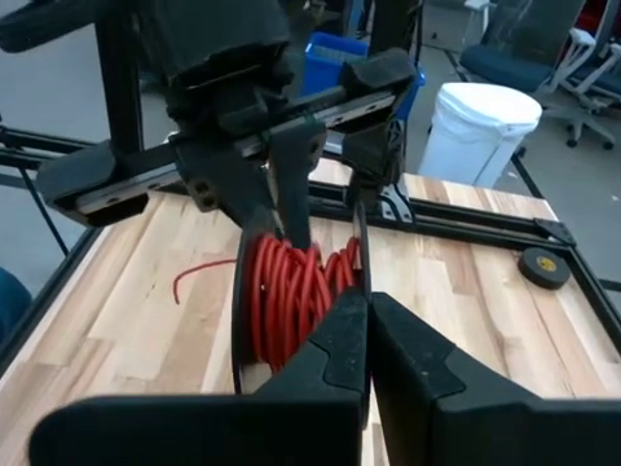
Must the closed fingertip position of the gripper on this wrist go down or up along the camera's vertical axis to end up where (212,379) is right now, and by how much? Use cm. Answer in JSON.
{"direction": "down", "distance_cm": 13.3}

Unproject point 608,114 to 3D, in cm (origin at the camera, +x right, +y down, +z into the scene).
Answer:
(281.0, -111.6, 380.8)

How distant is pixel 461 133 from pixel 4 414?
1689 millimetres

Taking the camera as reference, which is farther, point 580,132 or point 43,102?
point 580,132

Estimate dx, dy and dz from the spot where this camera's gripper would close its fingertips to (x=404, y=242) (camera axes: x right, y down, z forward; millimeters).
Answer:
(134, -4, 552)

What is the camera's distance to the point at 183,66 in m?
0.167

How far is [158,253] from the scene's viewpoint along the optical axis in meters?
0.560

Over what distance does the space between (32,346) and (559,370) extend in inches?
23.95

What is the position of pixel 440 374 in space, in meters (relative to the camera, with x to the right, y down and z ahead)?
(0.020, 0.022, 0.063)

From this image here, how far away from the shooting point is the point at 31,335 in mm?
443

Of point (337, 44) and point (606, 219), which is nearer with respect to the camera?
point (337, 44)

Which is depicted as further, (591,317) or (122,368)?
(591,317)

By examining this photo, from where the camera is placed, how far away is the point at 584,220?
2314 mm

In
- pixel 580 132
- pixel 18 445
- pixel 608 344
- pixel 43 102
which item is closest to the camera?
pixel 18 445

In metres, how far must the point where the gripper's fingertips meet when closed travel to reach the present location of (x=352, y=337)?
0.033

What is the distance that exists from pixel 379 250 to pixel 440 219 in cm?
14.4

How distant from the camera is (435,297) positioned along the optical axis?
1.909ft

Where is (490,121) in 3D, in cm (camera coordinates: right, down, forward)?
(70.6, -43.7, 160.8)

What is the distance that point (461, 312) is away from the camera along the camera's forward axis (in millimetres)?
569

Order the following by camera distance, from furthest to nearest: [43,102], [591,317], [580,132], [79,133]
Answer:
[580,132], [43,102], [79,133], [591,317]

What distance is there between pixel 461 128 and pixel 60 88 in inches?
85.28

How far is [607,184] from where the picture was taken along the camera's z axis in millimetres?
2723

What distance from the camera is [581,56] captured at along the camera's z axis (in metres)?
2.721

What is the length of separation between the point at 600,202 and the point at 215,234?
272.0 centimetres

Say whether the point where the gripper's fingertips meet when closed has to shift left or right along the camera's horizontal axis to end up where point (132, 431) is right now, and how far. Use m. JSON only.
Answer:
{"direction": "left", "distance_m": 0.030}

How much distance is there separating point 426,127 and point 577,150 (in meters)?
1.246

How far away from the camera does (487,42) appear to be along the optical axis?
275.4 centimetres
